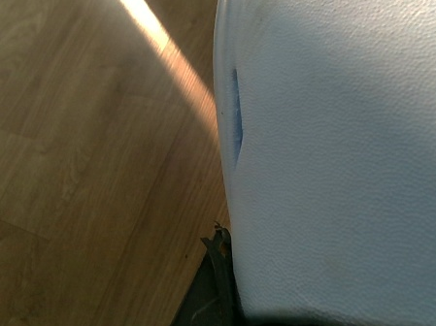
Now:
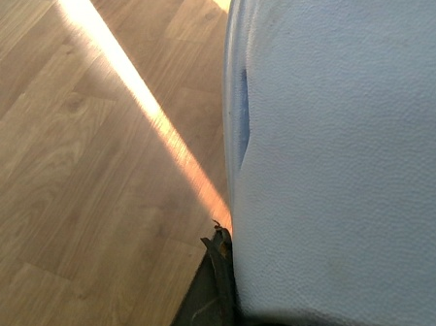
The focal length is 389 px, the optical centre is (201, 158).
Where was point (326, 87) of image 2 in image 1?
moved
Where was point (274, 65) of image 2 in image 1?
moved
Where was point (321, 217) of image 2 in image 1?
moved
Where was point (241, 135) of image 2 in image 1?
moved
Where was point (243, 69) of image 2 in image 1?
moved
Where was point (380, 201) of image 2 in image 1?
moved
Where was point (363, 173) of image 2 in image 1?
moved
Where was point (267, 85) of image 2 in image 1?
moved
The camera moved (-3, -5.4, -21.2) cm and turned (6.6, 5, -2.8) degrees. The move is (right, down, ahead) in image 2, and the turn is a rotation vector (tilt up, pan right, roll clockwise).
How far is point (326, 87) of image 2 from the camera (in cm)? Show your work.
Match in image 1: it moved, so can't triangulate
Estimated depth ≈ 7.2 cm
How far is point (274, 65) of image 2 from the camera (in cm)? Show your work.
Match in image 1: it moved, so can't triangulate
Estimated depth ≈ 8.3 cm
